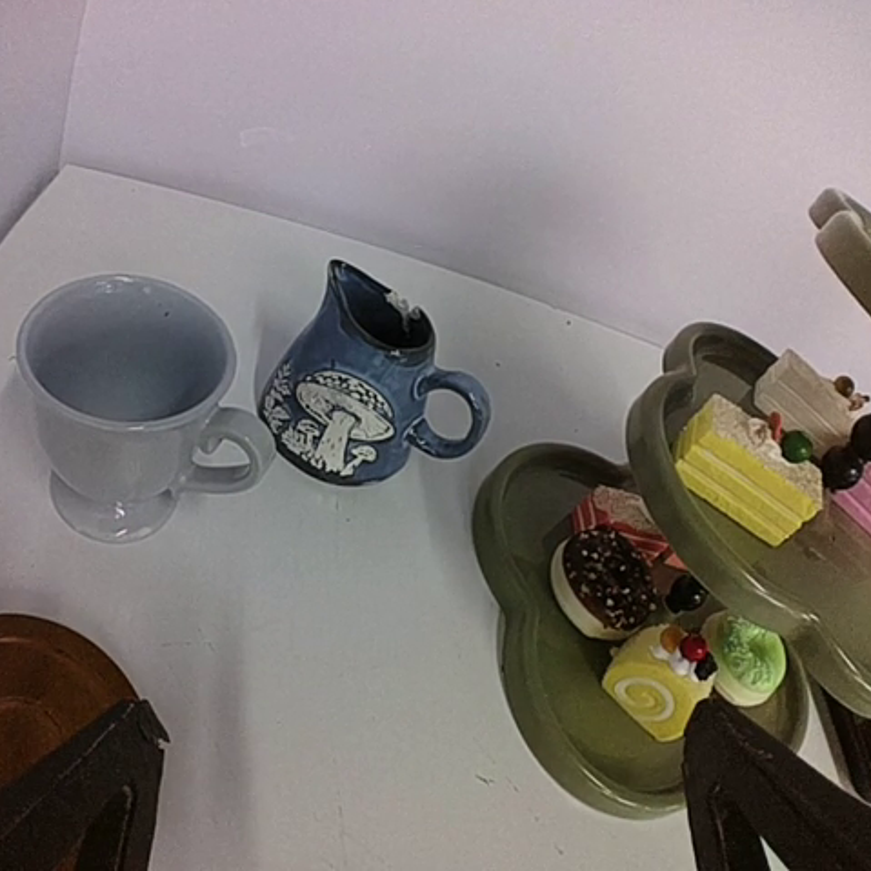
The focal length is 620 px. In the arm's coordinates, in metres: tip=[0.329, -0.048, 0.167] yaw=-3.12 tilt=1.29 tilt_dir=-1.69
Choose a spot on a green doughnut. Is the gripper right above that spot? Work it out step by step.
Green doughnut: at (748, 653)
Where the gripper would land: (246, 843)
Gap right in the picture: about 0.282 m
Gap up in the picture: about 0.114 m
Picture right, in the arm's axes = (cos(yaw), sin(yaw)) = (cos(-3.12), sin(-3.12)) = (-1.000, -0.022)
Picture up, in the arm's axes = (-sin(yaw), cos(yaw)) = (0.022, -1.000)
Move = gap right * picture right + gap up * picture up = 0.282 * (-1.000, -0.022) + 0.114 * (0.022, -1.000) = (-0.279, -0.120) m
Target = tip + move = (0.329, -0.048) + (-0.279, -0.120) = (0.050, -0.168) m
Distance to move = sqrt((-0.279)^2 + (-0.120)^2) = 0.304 m
Lined up (within 0.02 m)? 0.304 >= 0.02, so no
